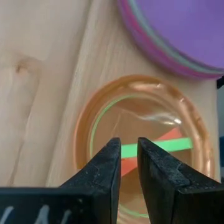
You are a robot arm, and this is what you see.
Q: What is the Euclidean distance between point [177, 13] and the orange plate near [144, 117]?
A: 0.150 m
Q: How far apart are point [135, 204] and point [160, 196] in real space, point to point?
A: 0.118 m
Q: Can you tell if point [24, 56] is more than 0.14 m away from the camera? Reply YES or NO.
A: YES
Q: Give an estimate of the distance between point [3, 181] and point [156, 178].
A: 0.170 m
